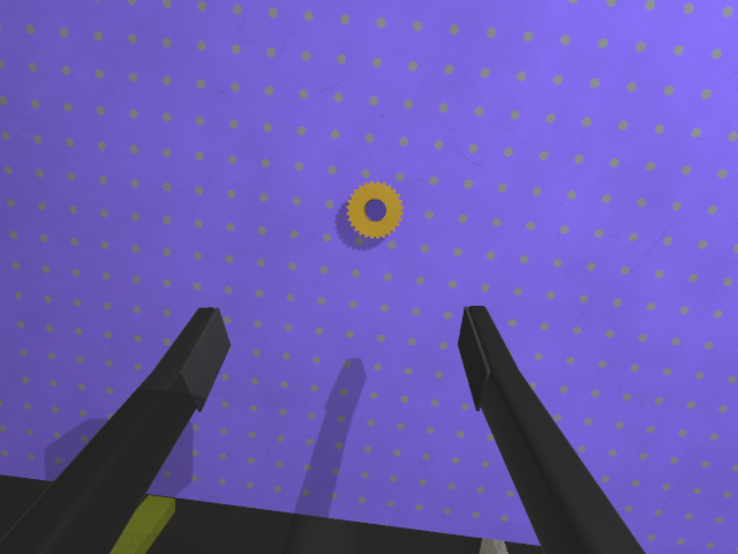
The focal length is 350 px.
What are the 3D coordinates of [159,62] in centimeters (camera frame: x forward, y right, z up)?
(19.7, -11.6, 11.9)

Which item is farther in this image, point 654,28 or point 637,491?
point 637,491

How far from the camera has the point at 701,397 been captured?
8.54 inches

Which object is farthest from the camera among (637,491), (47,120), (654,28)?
(637,491)

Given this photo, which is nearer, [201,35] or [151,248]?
[201,35]

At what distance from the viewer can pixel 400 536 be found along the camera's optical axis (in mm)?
1342

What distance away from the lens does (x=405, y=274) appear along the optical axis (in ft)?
0.696

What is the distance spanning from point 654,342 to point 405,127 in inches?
7.66

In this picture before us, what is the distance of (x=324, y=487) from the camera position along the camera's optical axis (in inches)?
9.50

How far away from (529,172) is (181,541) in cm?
182.4

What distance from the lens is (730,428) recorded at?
0.220m

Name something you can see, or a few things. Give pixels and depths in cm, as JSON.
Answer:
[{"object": "gear", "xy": [361, 202], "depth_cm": 18.9}]

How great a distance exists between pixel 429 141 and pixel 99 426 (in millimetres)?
283

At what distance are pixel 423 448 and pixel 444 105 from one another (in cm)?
21.0

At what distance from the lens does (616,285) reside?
207mm

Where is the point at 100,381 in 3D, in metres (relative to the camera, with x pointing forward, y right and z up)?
(0.235, -0.178, -0.069)

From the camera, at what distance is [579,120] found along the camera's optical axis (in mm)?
192

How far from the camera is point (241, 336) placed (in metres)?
0.224
